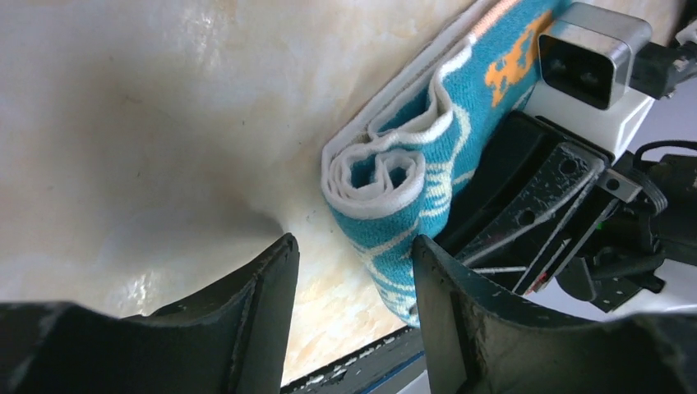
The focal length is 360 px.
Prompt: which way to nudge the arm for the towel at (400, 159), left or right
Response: right

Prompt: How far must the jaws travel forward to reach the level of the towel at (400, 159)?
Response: approx. 0.019 m

